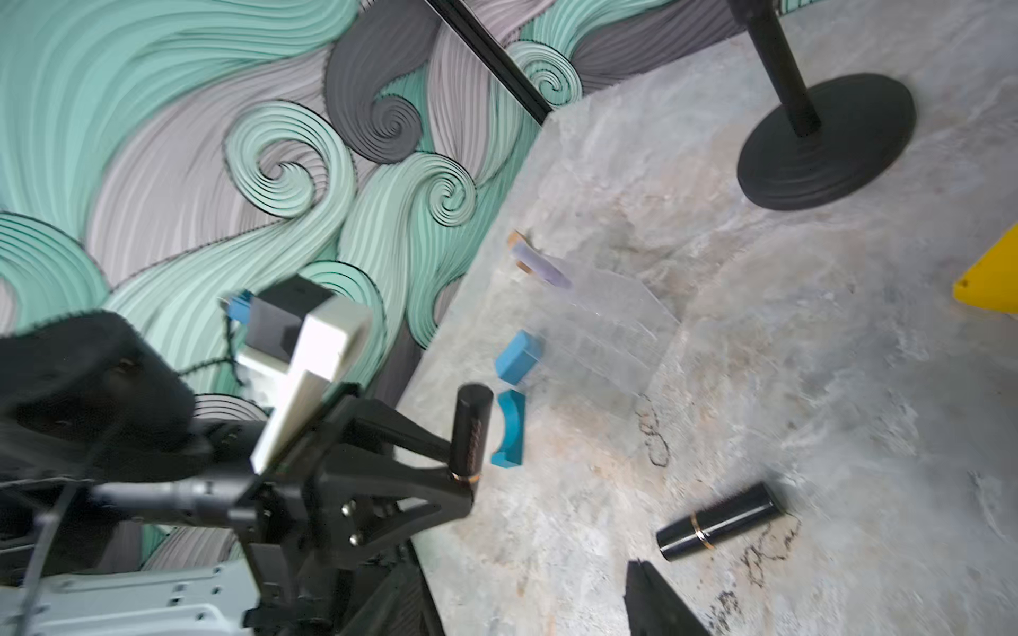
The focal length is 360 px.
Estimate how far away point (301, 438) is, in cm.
18.5
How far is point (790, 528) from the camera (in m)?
0.208
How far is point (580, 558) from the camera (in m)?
0.293
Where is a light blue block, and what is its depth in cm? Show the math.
Pixel: (521, 354)
Edges: (502, 379), (534, 338)
Size in the image = √((534 − 502)² + (379 − 338)²) = 52 px
Real size ≈ 5.8 cm
Distance = focal length × real size ÷ size in the image = 360 × 5.8 ÷ 52 = 40.2 cm
